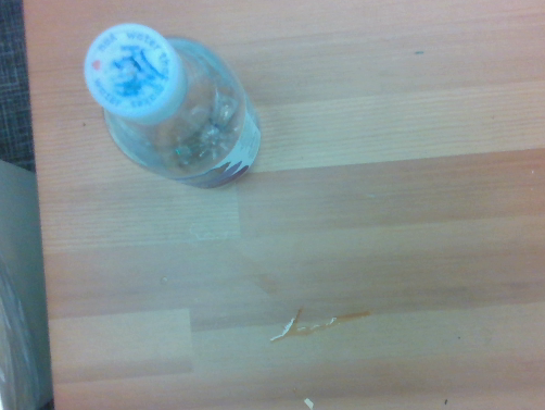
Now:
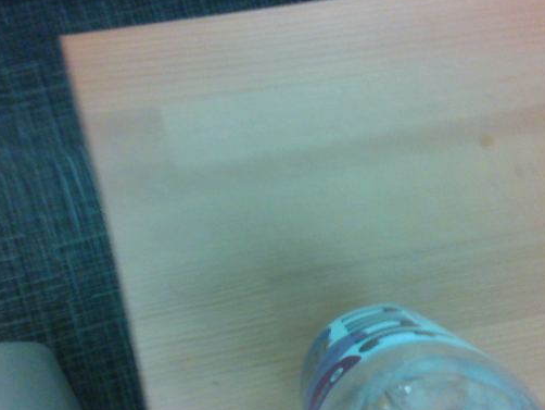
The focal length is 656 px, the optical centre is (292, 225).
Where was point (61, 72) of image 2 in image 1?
out of view
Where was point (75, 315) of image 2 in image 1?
hidden
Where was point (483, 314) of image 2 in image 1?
[294, 94]
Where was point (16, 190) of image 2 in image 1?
hidden
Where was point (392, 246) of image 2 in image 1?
[227, 33]
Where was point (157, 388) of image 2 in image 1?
[41, 122]
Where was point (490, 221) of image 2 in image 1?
[307, 20]
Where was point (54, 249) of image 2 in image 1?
hidden
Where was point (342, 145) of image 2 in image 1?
out of view
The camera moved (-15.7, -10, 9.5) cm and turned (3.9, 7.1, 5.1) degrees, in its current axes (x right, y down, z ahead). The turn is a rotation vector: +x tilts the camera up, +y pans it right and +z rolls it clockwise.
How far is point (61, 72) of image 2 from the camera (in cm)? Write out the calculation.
In image 1: out of view, so can't triangulate
Depth: about 79.3 cm
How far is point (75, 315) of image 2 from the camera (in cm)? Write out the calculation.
In image 1: hidden, so can't triangulate
Depth: about 76.6 cm
